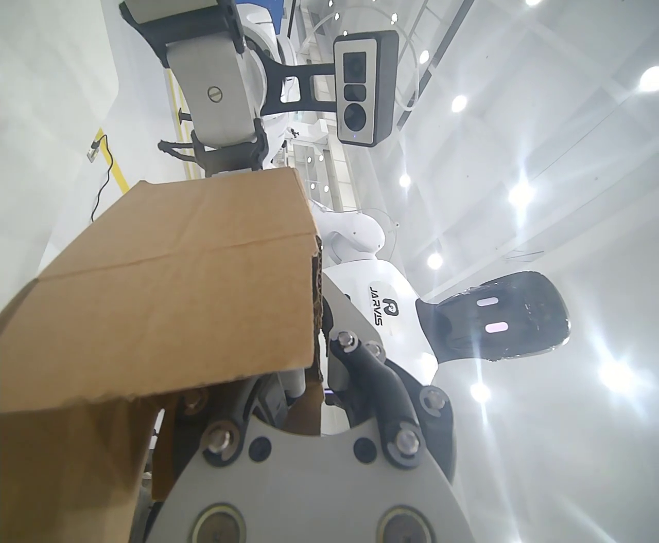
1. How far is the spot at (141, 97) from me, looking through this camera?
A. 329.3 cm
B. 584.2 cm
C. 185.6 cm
C. 185.6 cm
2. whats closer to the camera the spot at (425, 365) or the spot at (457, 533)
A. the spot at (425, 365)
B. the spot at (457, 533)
B. the spot at (457, 533)
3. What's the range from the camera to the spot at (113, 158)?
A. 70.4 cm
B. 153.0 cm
B. 153.0 cm
